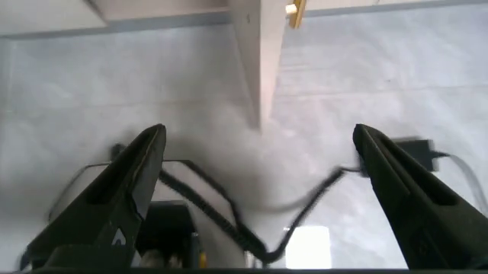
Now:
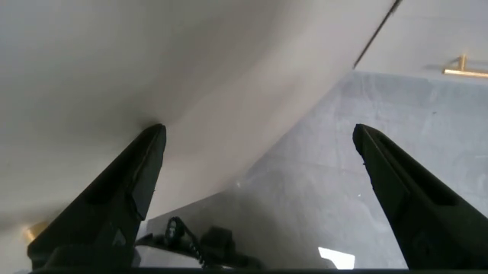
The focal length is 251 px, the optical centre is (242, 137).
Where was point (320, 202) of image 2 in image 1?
[239, 123]
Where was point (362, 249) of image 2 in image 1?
[276, 150]
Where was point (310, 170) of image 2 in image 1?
[227, 101]
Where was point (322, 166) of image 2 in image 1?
[236, 96]
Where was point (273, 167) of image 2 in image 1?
[198, 105]
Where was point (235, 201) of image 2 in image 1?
[173, 139]
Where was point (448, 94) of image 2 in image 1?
[314, 26]
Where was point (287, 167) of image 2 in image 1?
[210, 103]
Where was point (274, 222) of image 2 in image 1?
[207, 148]
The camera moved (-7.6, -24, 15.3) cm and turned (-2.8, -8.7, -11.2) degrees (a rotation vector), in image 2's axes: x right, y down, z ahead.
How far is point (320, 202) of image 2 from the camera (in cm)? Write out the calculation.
Same point in image 1: (239, 123)
Lens distortion: small
Corrected for the turn = (239, 123) rotated by (2.8, 8.7, 11.2) degrees = (281, 114)
Disparity in y = 114 - 202 = -88 px
Pixels from centre = 114 - 137 = -23 px
Depth = (focal length * move down - pixels from centre * move ahead) / disparity = (251 * (-24) - (-23) * 15.3) / (-88) = (-6024 - (-351.9)) / (-88) = -5672.1 / (-88) = 64.5 cm
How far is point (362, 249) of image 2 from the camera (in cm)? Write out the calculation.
Same point in image 1: (276, 150)
Lens distortion: small
Corrected for the turn = (276, 150) rotated by (2.8, 8.7, 11.2) degrees = (313, 148)
Disparity in y = 148 - 249 = -101 px
Pixels from centre = 148 - 137 = 11 px
Depth = (focal length * move down - pixels from centre * move ahead) / disparity = (251 * (-24) - 11 * 15.3) / (-101) = (-6024 - 168.3) / (-101) = -6192.3 / (-101) = 61.3 cm
